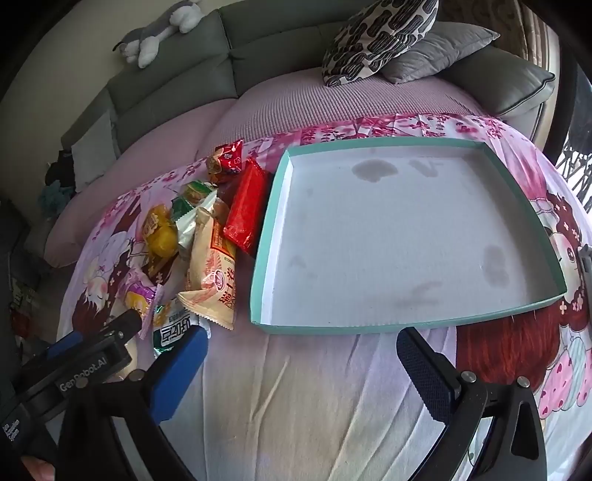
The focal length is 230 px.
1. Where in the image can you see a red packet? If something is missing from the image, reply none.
(246, 207)
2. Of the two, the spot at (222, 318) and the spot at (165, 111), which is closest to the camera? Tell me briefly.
The spot at (222, 318) is nearer the lens.
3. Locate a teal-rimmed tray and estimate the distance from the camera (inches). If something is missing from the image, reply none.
(407, 321), 6 in
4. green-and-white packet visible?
yes
